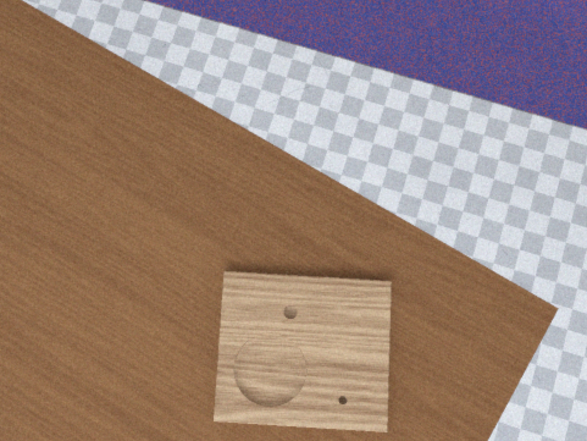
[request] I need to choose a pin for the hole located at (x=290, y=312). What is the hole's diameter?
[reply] About 9 mm.
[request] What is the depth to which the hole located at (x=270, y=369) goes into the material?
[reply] About 3 mm.
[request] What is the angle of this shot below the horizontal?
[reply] About 74 degrees.
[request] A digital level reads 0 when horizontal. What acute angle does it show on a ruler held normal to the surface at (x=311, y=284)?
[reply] About 90 degrees.
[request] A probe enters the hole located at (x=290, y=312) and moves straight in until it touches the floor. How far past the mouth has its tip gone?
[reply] About 5 mm.
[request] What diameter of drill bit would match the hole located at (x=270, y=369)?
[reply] About 47 mm.
